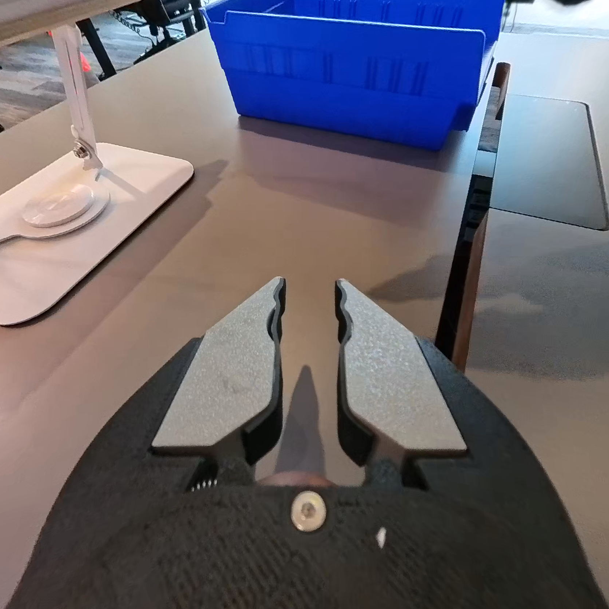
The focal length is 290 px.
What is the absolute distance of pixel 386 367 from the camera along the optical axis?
3.26 inches

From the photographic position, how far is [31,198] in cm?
29.0

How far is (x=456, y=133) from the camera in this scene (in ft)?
1.123

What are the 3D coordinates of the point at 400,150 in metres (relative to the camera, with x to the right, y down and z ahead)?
(0.109, -0.172, 0.327)

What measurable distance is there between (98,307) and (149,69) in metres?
0.503

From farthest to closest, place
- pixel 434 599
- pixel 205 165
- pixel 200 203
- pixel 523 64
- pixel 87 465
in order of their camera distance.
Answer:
pixel 523 64 > pixel 205 165 > pixel 200 203 > pixel 87 465 > pixel 434 599

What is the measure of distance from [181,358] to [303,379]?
10.7 centimetres

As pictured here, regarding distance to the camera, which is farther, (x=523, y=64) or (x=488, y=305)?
(x=523, y=64)

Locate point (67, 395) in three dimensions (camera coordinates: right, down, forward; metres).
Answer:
(-0.148, 0.057, 0.187)

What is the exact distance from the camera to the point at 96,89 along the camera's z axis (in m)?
0.473

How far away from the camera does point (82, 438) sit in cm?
17.2

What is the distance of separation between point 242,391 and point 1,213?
14.34 inches

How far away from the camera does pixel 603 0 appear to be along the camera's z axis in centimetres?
316.2

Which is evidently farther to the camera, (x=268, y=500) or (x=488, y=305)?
(x=488, y=305)

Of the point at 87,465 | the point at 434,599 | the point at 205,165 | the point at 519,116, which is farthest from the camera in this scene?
the point at 519,116

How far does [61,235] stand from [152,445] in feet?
0.953

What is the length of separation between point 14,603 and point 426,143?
0.393 metres

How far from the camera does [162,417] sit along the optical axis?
7.0cm

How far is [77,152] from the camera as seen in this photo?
310mm

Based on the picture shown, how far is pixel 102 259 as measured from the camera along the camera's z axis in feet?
0.824

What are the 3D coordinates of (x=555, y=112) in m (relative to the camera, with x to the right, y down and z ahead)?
(0.312, -0.237, 0.357)

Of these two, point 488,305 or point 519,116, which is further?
point 519,116

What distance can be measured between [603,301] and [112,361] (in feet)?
1.119
